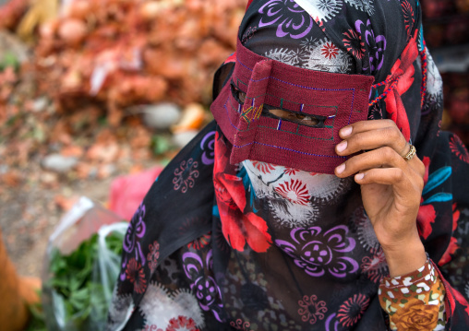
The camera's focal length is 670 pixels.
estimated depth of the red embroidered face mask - 76.4 centimetres
